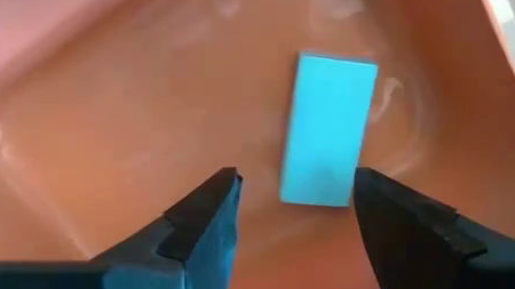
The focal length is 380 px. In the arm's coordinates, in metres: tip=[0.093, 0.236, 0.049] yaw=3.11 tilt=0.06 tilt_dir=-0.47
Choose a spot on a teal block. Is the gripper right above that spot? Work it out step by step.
Teal block: at (329, 145)
Going straight down, the gripper lands at: (297, 131)
Gap right in the image ≈ 0.013 m
Gap up in the image ≈ -0.006 m
Image right, in the arm's axes = (cos(yaw), sin(yaw)) = (cos(3.11), sin(3.11)) = (-1.000, 0.032)
Image up, in the arm's axes = (-sin(yaw), cos(yaw)) = (-0.032, -1.000)
Move = gap right × image right + gap up × image up = 0.013 × (-1.000, 0.032) + (-0.006) × (-0.032, -1.000) = (-0.013, 0.006) m
Target = tip + move = (0.093, 0.236) + (-0.013, 0.006) = (0.080, 0.242) m
Distance to move = √((-0.013)² + 0.006²) = 0.014 m
Lined up (within 0.02 m)? 0.014 < 0.02, so yes
